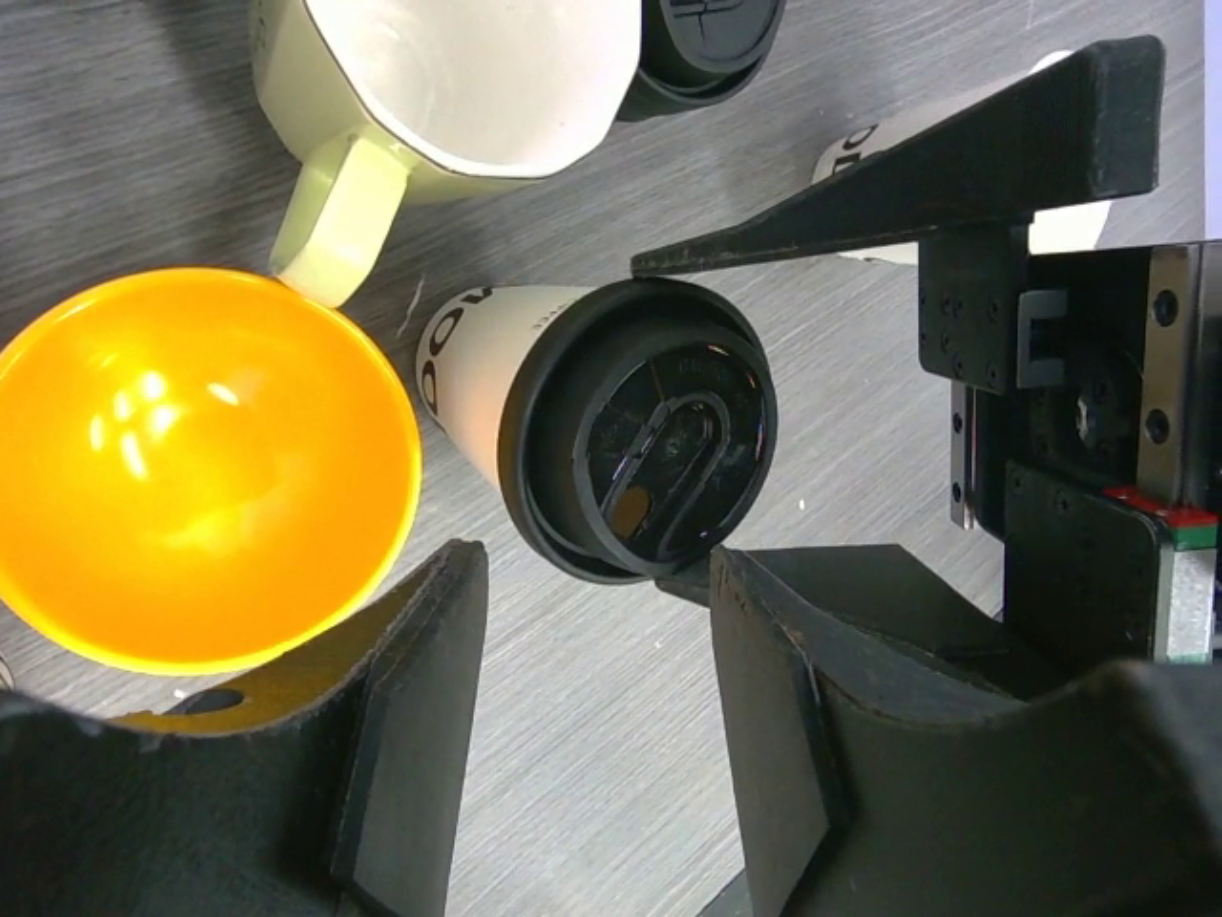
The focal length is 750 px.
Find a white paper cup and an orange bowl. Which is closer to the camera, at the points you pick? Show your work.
White paper cup: pixel (613, 405), depth ≈ 19.2 cm
Orange bowl: pixel (210, 457), depth ≈ 23.2 cm
Depths: 19.2 < 23.2
Closer to the camera: white paper cup
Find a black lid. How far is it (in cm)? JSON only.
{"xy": [707, 48], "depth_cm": 27.6}
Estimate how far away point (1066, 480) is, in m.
0.150
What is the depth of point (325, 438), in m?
0.241
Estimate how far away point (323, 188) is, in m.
0.177
